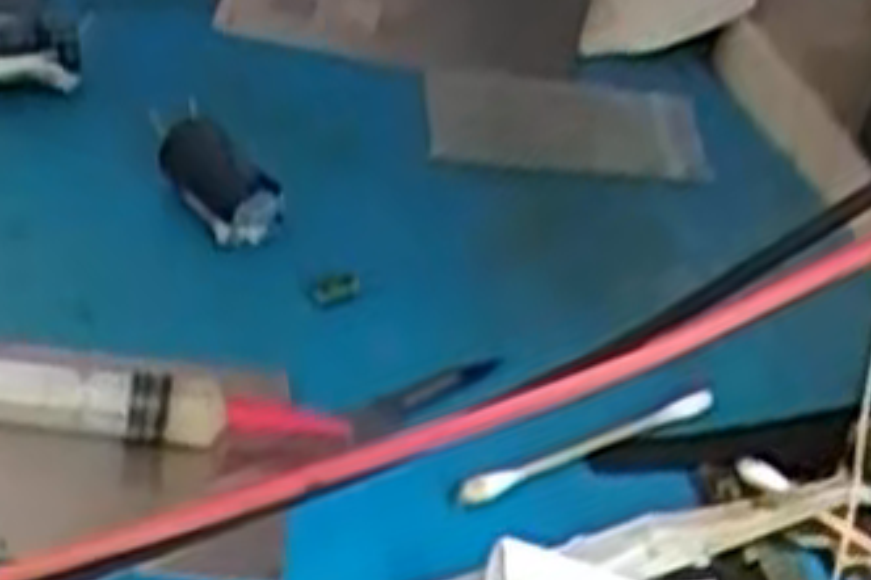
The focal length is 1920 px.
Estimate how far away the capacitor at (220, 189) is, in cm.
45.7
